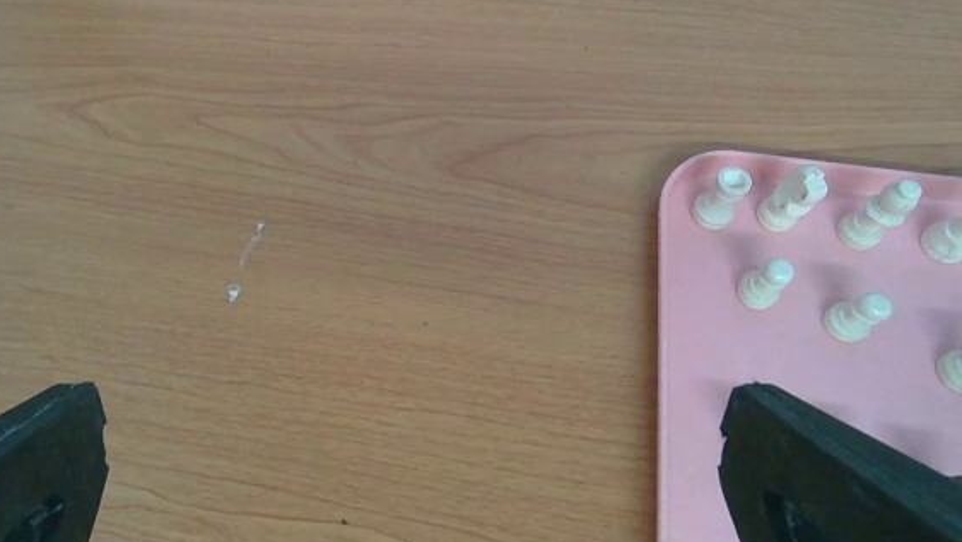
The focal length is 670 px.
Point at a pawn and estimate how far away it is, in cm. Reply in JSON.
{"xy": [759, 289], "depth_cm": 27.1}
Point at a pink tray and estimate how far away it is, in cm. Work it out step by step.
Position in the image: (877, 383)
Opposite edges: (660, 371), (933, 371)
Apparent size = 933 - 660 = 273 px
Actual size ~ 11.0 cm
Distance from the camera = focal length * actual size / apparent size = 670 * 11.0 / 273 = 27.0 cm
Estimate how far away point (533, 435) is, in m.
0.261
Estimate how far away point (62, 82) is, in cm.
36.1
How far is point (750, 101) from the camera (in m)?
0.335
